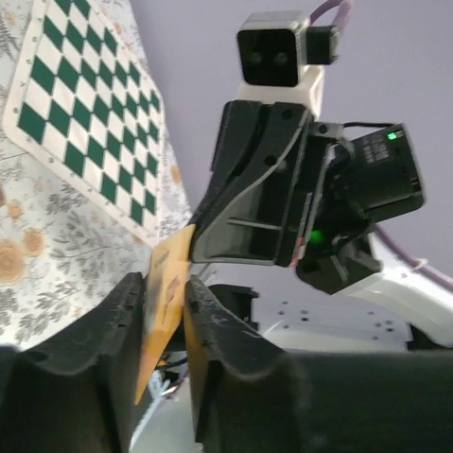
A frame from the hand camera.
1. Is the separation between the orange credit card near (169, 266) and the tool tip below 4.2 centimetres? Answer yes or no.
Yes
